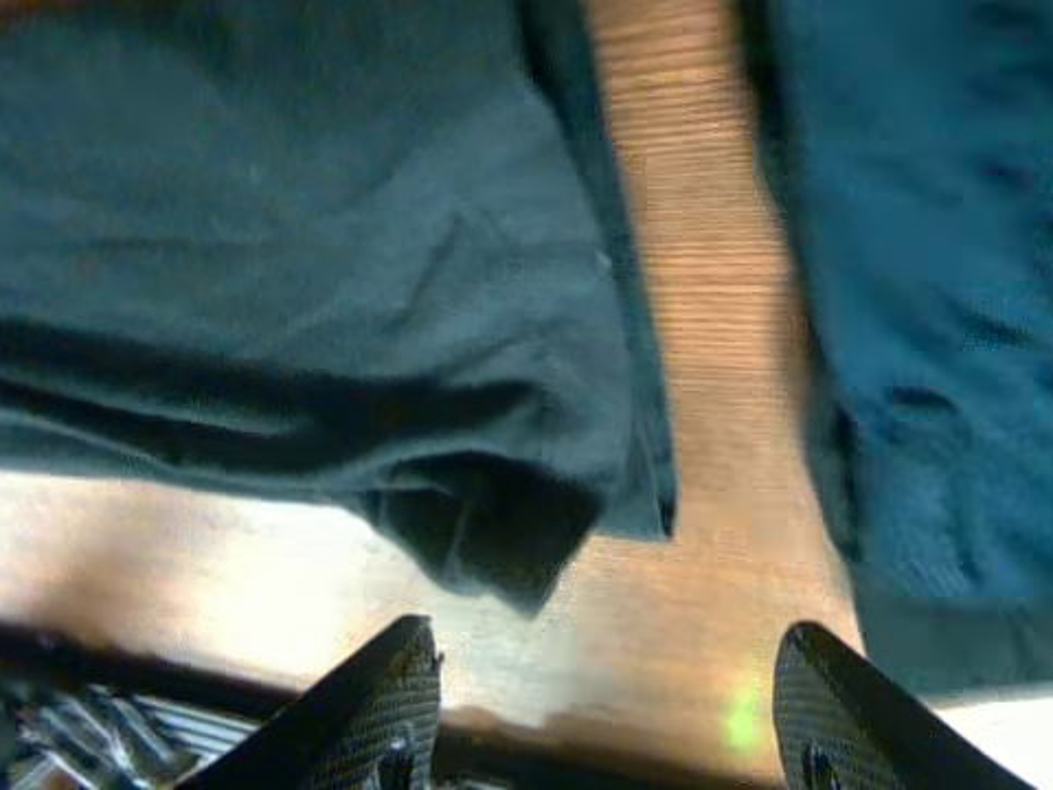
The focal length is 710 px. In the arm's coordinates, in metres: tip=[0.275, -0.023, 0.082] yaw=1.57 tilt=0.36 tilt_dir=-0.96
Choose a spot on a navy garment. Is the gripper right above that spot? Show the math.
Navy garment: at (277, 281)
Where the gripper would land: (727, 311)
Offset right in the image: about -0.129 m
Offset up in the image: about -0.011 m, ignoring height (the point only appears above the landing spot because of the viewpoint)
Image right, in the arm's axes = (cos(yaw), sin(yaw)) = (cos(1.57), sin(1.57)) = (0.001, 1.000)
Image up, in the arm's axes = (-sin(yaw), cos(yaw)) = (-1.000, 0.001)
Move = offset right * image right + offset up * image up = -0.129 * (0.001, 1.000) + (-0.011) * (-1.000, 0.001) = (0.011, -0.129) m
Target = tip + move = (0.275, -0.023) + (0.011, -0.129) = (0.286, -0.152) m
Length of the move = sqrt(0.011^2 + (-0.129)^2) = 0.129 m
Lined up (within 0.02 m)? 0.129 >= 0.02, so no
